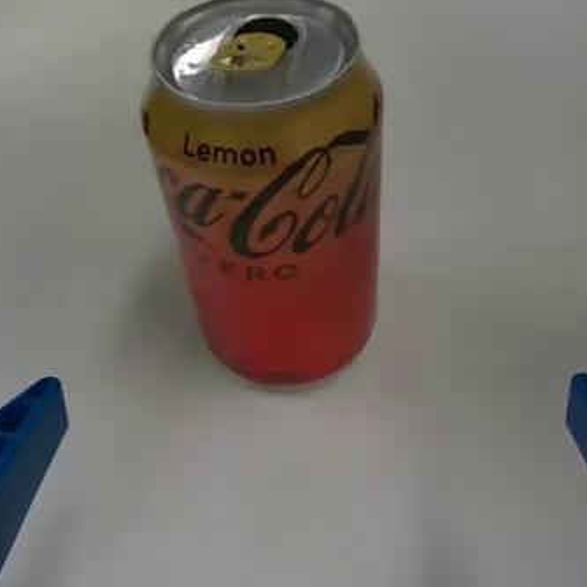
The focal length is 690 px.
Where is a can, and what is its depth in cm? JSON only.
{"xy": [267, 148], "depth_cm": 16.5}
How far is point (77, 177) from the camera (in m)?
0.331
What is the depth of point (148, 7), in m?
0.441
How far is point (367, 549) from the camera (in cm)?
20.9
